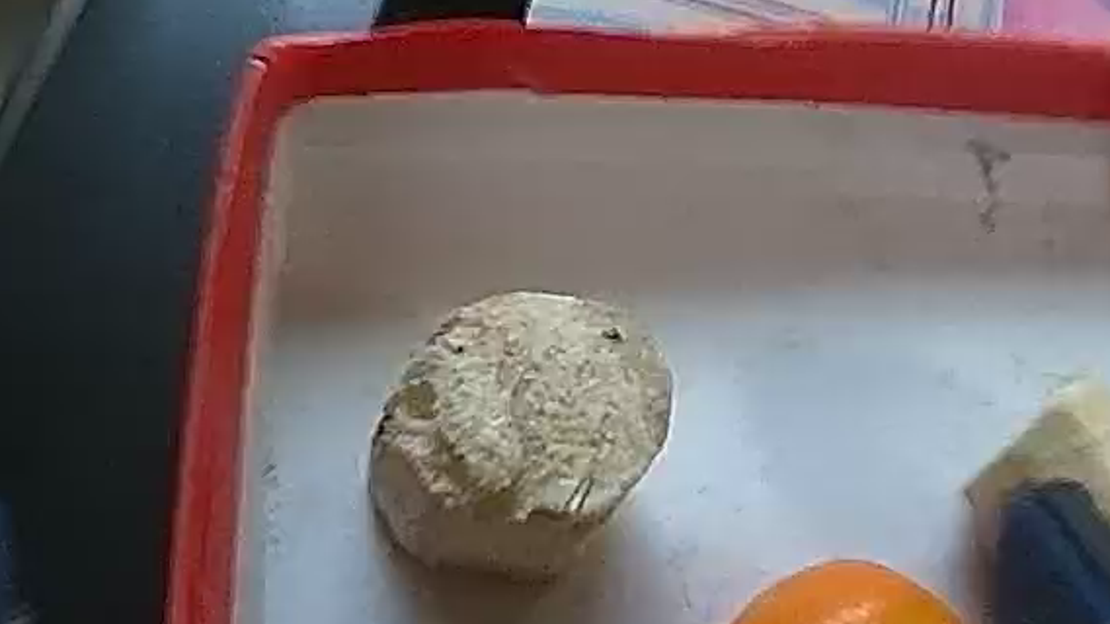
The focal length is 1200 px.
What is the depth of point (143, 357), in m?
0.193
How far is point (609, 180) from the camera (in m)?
0.202
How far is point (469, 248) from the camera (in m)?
0.195
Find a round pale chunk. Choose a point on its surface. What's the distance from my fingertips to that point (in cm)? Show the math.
Where the fingertips would meet: at (497, 454), depth ≈ 13.1 cm
Round pale chunk: at (537, 404), depth ≈ 15.5 cm
Forward = object depth - fingertip depth = 15.5 - 13.1 = 2.4 cm
Right of the fingertips ≈ 0.5 cm
Down from the fingertips ≈ 0.0 cm
Total distance = √(forward² + right² + down²) = √(2.4² + 0.5² + 0.0²) = 2.5 cm
